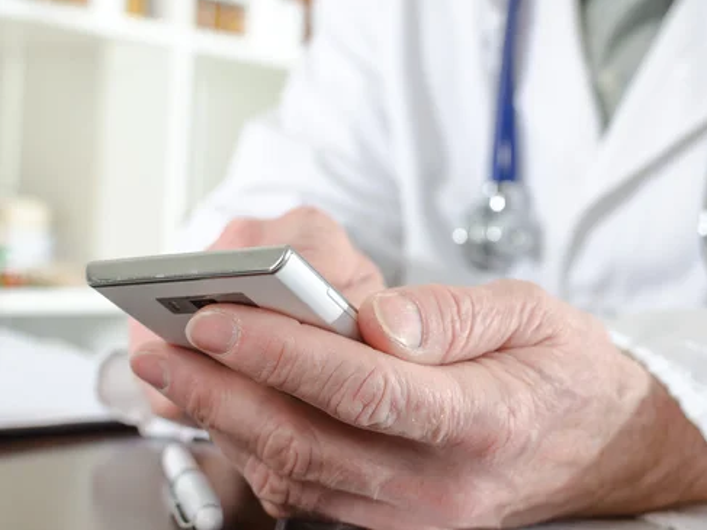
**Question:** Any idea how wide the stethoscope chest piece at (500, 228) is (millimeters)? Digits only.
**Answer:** 52

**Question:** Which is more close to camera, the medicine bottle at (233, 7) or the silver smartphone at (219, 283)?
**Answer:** silver smartphone

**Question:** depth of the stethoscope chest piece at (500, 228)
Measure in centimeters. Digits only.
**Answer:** 83.9

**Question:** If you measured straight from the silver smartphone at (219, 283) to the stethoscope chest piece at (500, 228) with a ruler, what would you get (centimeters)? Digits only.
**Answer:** 45.3

